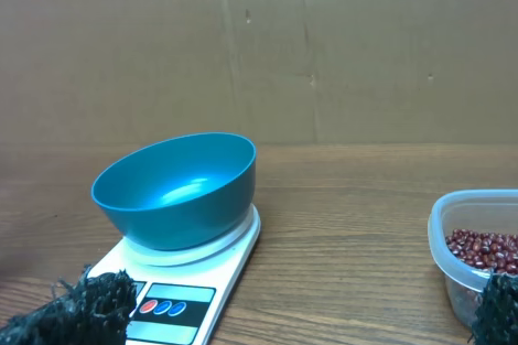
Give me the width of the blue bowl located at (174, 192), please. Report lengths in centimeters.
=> 13.5cm.
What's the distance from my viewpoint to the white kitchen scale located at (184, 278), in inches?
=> 13.3in.
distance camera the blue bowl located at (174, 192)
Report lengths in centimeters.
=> 43.9cm.
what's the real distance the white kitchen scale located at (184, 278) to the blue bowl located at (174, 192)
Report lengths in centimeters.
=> 13.4cm.
